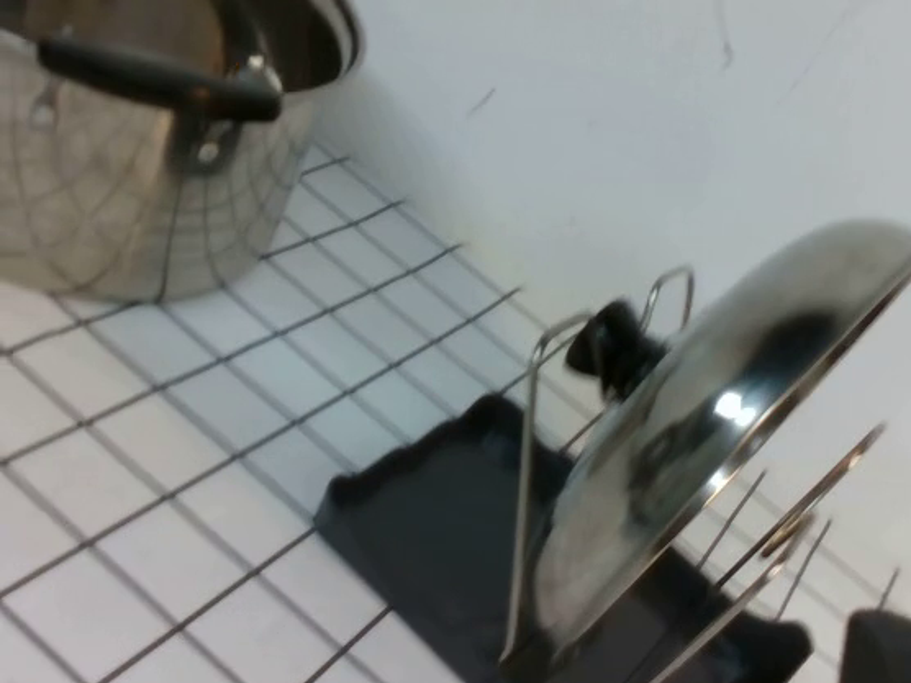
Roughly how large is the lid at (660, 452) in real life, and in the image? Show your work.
Actual size ≈ 15.7 cm
Opposite edges: (532, 591), (876, 222)
Apparent size = √((876 − 532)² + (591 − 222)²) = 504 px
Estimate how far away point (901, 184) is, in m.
0.520
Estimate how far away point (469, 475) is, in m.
0.508
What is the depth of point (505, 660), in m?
0.434
